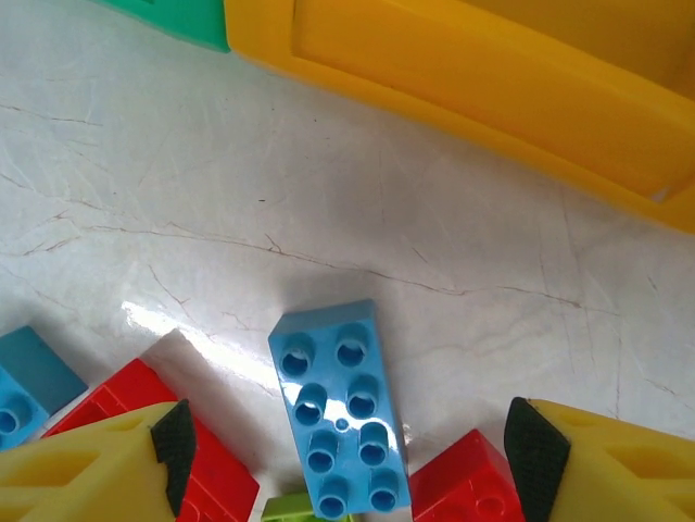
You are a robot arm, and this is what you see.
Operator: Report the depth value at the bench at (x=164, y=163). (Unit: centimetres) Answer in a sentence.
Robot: The depth of the bench at (x=164, y=163) is 13.6 centimetres.
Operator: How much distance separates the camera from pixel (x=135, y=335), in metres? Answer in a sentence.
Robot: In this image, the depth of pixel (x=135, y=335) is roughly 0.149 metres.
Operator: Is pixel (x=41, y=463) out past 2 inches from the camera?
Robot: yep
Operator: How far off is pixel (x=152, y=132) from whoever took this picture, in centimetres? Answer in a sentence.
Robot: Pixel (x=152, y=132) has a depth from the camera of 13.4 centimetres.
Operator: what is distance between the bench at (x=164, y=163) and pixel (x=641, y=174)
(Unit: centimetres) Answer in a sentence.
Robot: The estimated distance from pixel (x=641, y=174) to the bench at (x=164, y=163) is 13.1 centimetres.
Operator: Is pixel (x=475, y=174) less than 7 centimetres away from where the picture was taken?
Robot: nope
